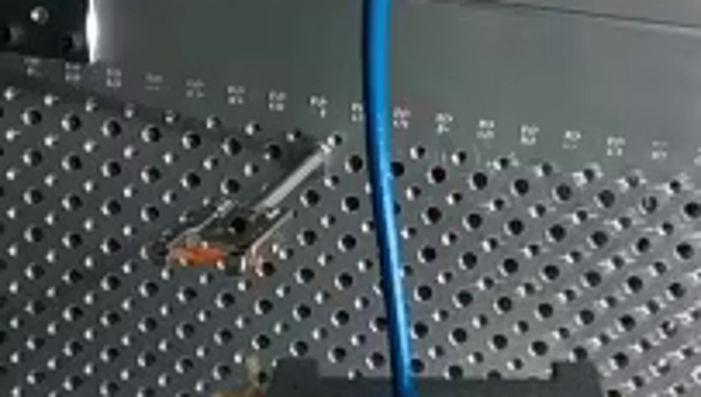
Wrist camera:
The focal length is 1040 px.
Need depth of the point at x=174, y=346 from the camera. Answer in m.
0.542 m or so.
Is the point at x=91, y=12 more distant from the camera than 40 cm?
yep
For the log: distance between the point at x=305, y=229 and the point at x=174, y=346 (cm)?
9.7 cm or so.
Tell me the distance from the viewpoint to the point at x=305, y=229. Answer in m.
I'd estimate 0.513 m.
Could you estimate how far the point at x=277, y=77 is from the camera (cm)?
The depth is 49.7 cm.
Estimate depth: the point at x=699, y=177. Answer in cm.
The camera is 46.9 cm from the point at x=699, y=177.
